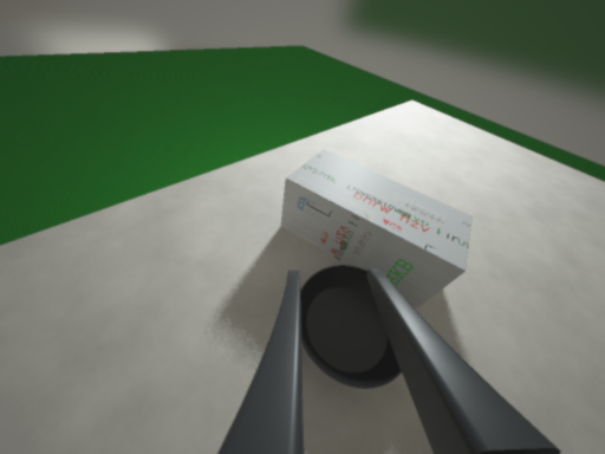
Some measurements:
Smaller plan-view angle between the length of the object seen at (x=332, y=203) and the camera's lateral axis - 33°
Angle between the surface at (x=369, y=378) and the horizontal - 61°
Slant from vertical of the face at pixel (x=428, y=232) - 90°
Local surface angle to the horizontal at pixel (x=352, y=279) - 60°
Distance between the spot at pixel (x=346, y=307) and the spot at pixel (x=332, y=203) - 4.3in
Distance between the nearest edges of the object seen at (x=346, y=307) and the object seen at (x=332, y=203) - 0.4in
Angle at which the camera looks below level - 48°
